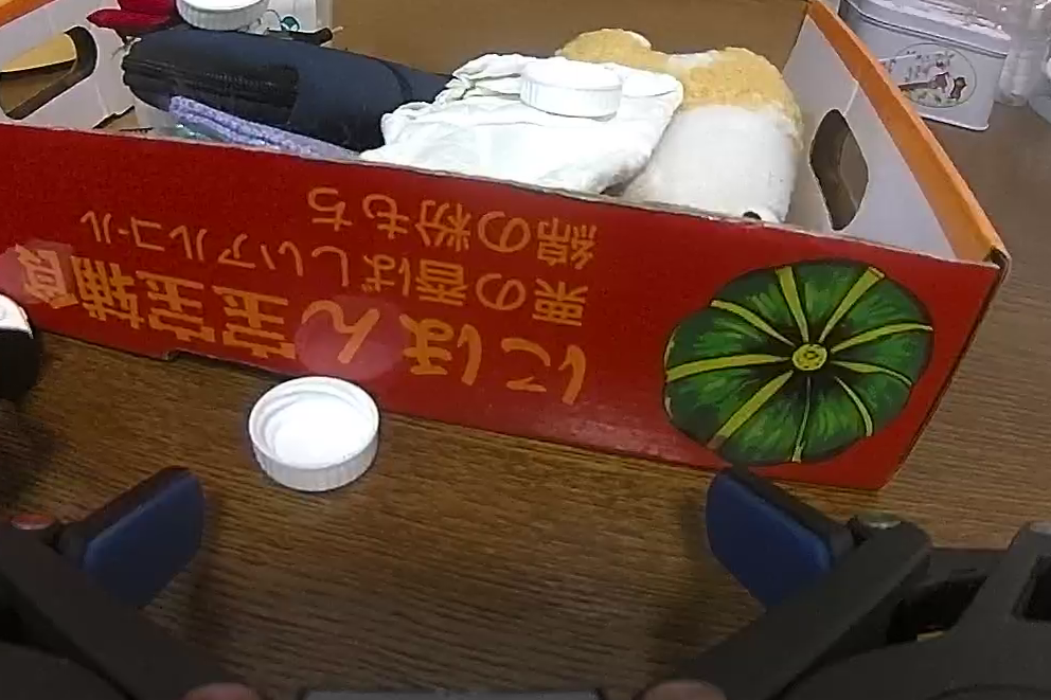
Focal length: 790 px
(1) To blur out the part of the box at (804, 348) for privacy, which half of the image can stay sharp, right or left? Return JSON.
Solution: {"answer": "left"}
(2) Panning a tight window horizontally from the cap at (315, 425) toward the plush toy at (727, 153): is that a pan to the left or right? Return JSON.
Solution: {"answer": "right"}
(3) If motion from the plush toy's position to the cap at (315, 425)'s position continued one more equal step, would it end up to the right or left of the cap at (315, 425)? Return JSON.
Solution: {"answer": "left"}
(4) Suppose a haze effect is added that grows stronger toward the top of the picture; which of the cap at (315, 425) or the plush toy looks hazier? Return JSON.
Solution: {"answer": "the plush toy"}
